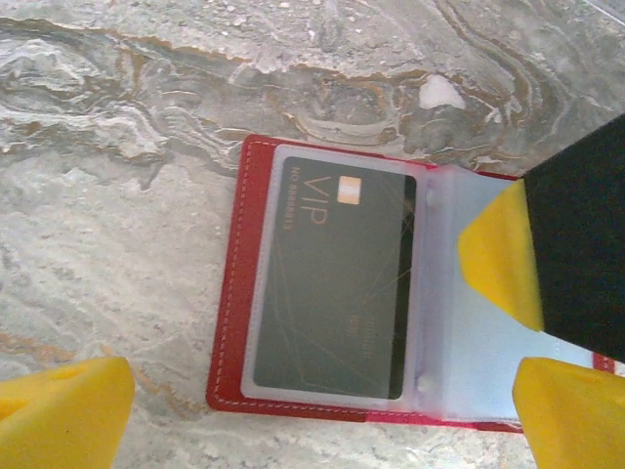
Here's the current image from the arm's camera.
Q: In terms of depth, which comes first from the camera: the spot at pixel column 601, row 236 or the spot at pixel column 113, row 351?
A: the spot at pixel column 601, row 236
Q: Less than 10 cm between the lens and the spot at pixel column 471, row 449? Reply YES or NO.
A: NO
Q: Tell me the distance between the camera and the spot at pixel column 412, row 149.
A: ~16.8 cm
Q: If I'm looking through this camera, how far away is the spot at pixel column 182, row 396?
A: ~13.8 cm
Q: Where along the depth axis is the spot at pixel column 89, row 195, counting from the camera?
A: ~14.9 cm
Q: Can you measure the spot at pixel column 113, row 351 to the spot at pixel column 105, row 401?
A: ~6.2 cm
